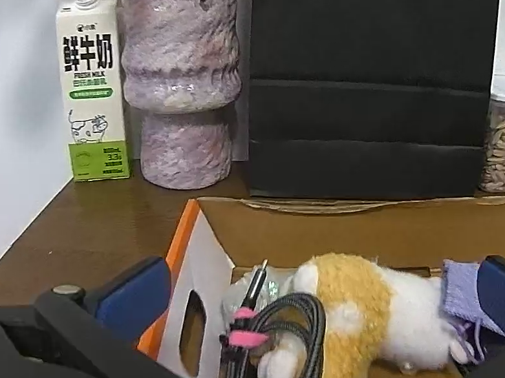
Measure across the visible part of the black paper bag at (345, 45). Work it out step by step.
Actual size ≈ 25.1 cm
Endpoints: (251, 40), (494, 55)
Size in pixels = √((494 − 251)² + (55 − 40)²) = 243 px
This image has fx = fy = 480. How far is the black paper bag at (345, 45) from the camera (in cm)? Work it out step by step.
Depth = focal length × actual size / size in pixels = 480 × 25.1 / 243 = 49.6 cm
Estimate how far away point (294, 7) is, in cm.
46.8
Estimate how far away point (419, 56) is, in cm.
48.4
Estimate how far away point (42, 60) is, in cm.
57.9
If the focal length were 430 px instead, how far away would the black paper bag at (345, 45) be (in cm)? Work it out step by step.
Depth = focal length × actual size / size in pixels = 430 × 25.1 / 243 = 44.4 cm
